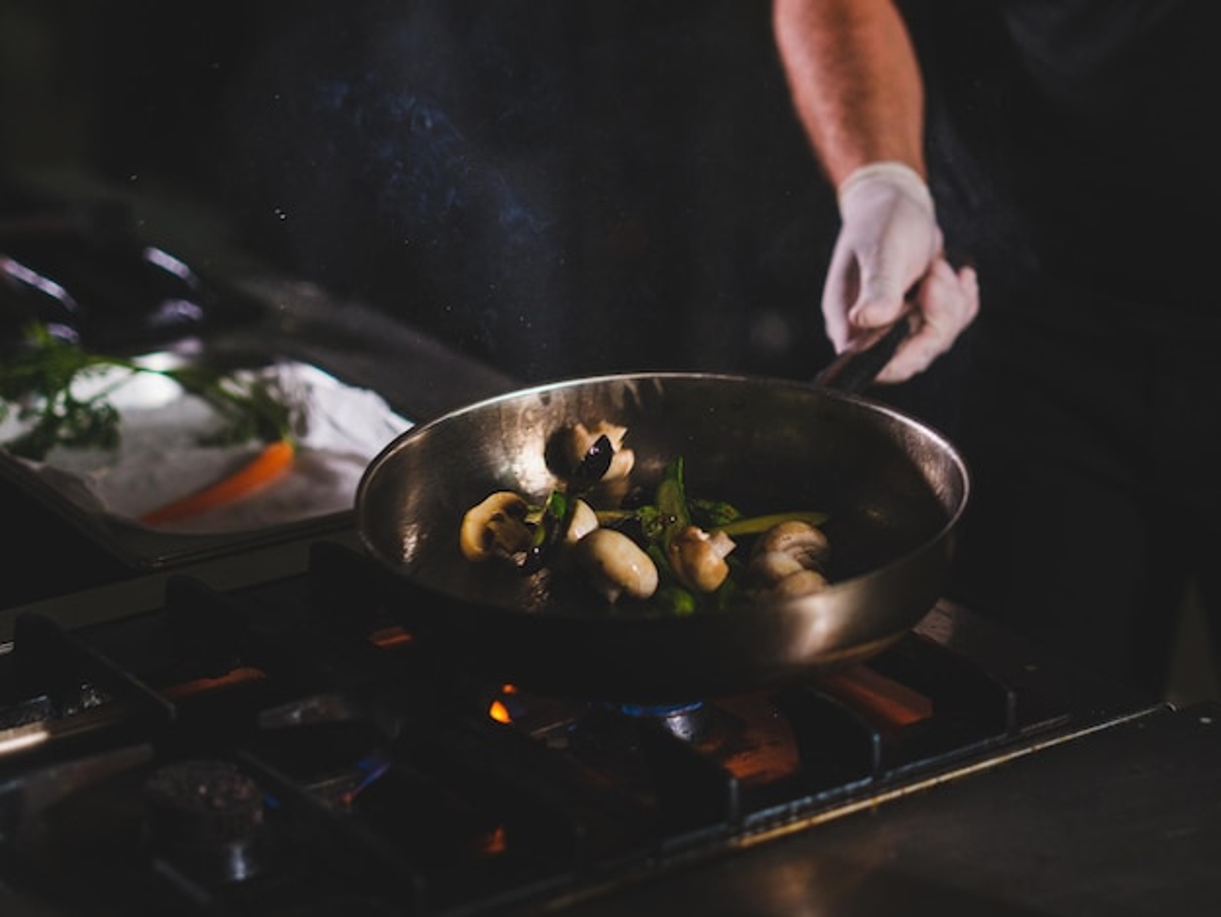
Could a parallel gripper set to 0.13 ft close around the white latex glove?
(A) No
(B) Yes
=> A
